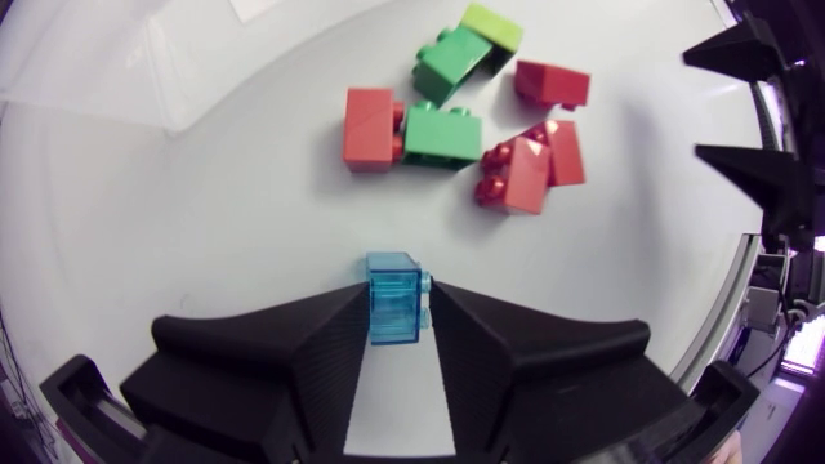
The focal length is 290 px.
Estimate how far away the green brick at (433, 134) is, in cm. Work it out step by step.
Real span ≈ 3.1 cm
Edges: (404, 131), (480, 140)
Span in the image = √((480 − 404)² + (140 − 131)²) = 77 px
Distance from the camera = focal length × real span ÷ span in the image = 290 × 3.1 ÷ 77 = 11.7 cm
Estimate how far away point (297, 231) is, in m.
0.138
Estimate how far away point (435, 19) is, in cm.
14.8
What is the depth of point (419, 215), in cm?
14.4
